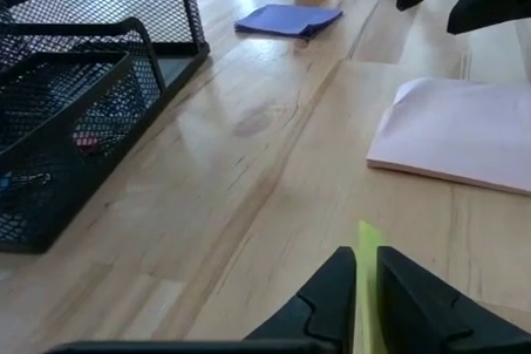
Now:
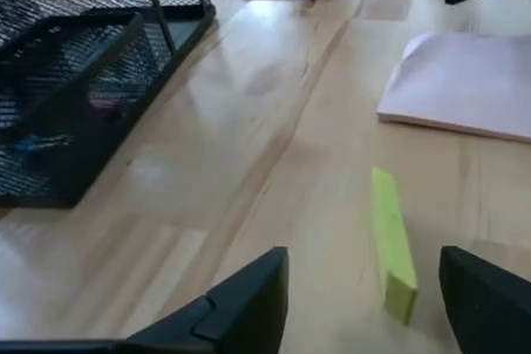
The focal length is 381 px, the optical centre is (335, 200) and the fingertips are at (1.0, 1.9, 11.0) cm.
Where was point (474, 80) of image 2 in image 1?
[465, 128]
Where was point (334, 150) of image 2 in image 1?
[322, 196]
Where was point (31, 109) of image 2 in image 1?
[6, 149]
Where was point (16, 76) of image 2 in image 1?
out of view
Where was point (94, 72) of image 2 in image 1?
[79, 109]
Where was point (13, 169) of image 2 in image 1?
out of view
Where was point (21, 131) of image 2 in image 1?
out of view
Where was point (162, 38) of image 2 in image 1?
[151, 76]
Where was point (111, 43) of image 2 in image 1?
[99, 81]
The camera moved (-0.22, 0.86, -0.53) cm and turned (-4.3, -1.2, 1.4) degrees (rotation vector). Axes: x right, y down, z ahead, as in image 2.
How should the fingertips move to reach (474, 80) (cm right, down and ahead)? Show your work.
Match in image 1: (465, 128)
Lens distortion: small
Corrected for the turn = (465, 128) rotated by (4.3, 1.2, -1.4) degrees = (474, 94)
Parallax in y = 94 - 80 = 14 px
Pixels from centre = 94 - 200 = -106 px
Depth = (focal length * move down - pixels from centre * move ahead) / parallax = (381 * 0.86 - (-106) * (-0.53)) / 14 = (327.66 - 56.18) / 14 = 271.48 / 14 = 19.4 cm
Right of the camera = (x - centre x) * depth / focal length = (474 - 335) * 19.4 / 381 = 7.1 cm
Down from the camera = (y - centre y) * depth / focal length = (80 - 200) * 19.4 / 381 = -6.1 cm
Offset = (right, down, depth) - fingertips = (7.1, -6.1, 19.4) - (1.0, 1.9, 11.0) = (6.1, -8.0, 8.4) cm
If I closed now, would that point be between the fingertips? no
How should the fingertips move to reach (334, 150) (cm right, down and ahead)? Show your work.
Match in image 1: (322, 196)
Lens distortion: small
Corrected for the turn = (322, 196) rotated by (4.3, 1.2, -1.4) degrees = (330, 168)
Parallax in y = 168 - 150 = 18 px
Pixels from centre = 168 - 200 = -32 px
Depth = (focal length * move down - pixels from centre * move ahead) / parallax = (381 * 0.86 - (-32) * (-0.53)) / 18 = (327.66 - 16.96) / 18 = 310.7 / 18 = 17.3 cm
Right of the camera = (x - centre x) * depth / focal length = (334 - 335) * 17.3 / 381 = 0.0 cm
Down from the camera = (y - centre y) * depth / focal length = (150 - 200) * 17.3 / 381 = -2.3 cm
Offset = (right, down, depth) - fingertips = (0.0, -2.3, 17.3) - (1.0, 1.9, 11.0) = (-1.0, -4.2, 6.3) cm
If I closed now, would that point be between the fingertips? no
